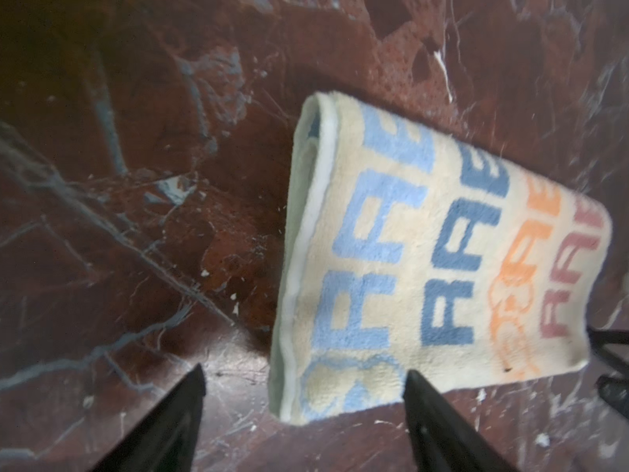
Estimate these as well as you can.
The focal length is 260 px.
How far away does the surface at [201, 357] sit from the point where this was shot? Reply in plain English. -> Around 110 mm.
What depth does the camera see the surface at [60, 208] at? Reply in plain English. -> 84 mm from the camera.
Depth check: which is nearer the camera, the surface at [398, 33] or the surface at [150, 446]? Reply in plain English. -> The surface at [150, 446] is in front.
